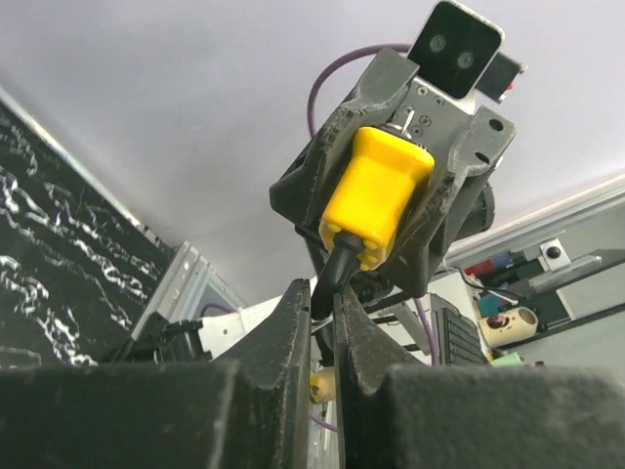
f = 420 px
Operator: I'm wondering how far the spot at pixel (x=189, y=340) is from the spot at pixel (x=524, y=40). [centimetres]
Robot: That's roughly 64.7 cm.
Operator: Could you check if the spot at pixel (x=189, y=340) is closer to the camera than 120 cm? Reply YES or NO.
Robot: YES.
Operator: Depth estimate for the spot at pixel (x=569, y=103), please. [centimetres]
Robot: Roughly 65.3 cm.
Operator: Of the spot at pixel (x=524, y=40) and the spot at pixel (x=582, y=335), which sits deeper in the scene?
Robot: The spot at pixel (x=582, y=335) is more distant.
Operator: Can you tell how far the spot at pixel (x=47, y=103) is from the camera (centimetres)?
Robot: Depth: 72.8 cm.
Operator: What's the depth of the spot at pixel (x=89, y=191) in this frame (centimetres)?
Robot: Looks like 74.2 cm.
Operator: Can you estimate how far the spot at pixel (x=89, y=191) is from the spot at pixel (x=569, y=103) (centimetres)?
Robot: That's roughly 81.2 cm.
